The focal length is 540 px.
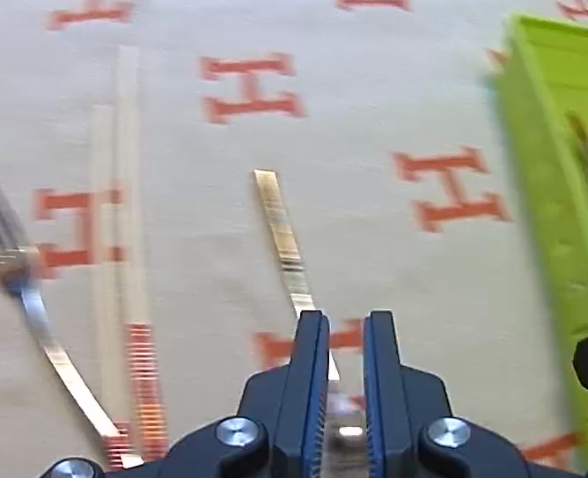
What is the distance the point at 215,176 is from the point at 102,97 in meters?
0.08

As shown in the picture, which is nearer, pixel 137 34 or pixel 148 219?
pixel 148 219

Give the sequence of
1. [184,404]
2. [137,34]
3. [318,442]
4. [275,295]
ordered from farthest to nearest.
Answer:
[137,34] > [275,295] > [184,404] > [318,442]

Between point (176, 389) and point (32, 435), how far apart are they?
6.4 cm

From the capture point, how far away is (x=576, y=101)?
294mm

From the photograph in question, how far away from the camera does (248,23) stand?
0.29 metres

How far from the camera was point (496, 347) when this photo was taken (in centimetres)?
22.5

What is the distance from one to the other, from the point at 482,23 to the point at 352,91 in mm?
118

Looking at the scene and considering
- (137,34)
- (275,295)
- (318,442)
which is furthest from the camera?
(137,34)

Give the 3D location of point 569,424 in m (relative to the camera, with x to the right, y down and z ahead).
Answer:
(0.121, 0.087, 0.211)

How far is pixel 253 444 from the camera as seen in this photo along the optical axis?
0.08m

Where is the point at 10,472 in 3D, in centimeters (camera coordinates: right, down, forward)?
(-11.4, 9.5, 18.0)

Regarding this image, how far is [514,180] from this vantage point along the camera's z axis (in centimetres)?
26.5

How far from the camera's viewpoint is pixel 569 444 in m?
0.21

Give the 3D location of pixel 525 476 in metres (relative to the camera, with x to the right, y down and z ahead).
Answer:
(0.033, 0.036, 0.069)

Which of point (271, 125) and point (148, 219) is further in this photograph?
point (271, 125)

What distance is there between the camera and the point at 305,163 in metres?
0.26

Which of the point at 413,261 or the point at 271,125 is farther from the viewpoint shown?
the point at 271,125

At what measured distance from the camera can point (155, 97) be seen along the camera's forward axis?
26.1 cm

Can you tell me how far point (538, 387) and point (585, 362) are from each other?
0.279ft

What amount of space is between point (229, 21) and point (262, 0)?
0.091ft

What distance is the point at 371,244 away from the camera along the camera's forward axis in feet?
0.79

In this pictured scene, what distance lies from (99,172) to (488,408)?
0.20 m
